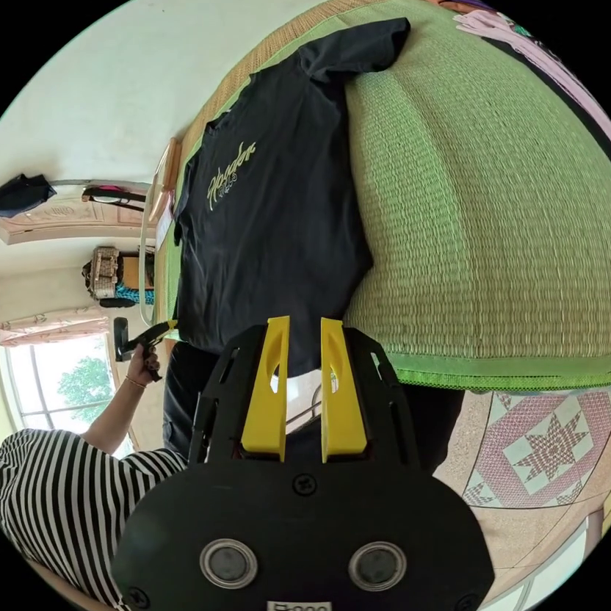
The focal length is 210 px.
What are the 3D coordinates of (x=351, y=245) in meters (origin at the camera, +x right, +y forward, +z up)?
(0.043, 0.187, 0.056)

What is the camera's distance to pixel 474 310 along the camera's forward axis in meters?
0.123

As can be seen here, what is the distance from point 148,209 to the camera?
3.392 feet

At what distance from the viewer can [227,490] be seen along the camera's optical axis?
0.037 meters

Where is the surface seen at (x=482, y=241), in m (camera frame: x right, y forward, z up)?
(0.131, 0.117, 0.051)

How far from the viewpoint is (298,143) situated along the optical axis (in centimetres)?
22.7

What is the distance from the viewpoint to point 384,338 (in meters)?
0.179

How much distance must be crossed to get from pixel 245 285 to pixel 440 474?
3.464ft

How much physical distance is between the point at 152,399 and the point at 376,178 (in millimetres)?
4207

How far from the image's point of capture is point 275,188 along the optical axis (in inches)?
10.02

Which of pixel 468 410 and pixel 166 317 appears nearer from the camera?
pixel 468 410

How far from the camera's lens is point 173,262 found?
2.489ft

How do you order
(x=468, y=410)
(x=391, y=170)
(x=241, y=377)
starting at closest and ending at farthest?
(x=241, y=377) < (x=391, y=170) < (x=468, y=410)

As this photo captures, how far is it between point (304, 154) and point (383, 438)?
0.286 metres

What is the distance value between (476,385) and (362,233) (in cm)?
16.5

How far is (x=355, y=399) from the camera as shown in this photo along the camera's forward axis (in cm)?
7.1

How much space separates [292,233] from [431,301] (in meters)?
0.165

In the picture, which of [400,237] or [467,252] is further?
[400,237]

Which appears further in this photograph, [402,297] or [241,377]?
[402,297]

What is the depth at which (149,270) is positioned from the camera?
2.301 metres

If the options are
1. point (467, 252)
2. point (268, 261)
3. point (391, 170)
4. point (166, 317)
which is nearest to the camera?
point (467, 252)

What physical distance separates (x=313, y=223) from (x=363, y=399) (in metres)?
0.191

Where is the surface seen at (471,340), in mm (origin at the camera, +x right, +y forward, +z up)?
(124, 123, -23)
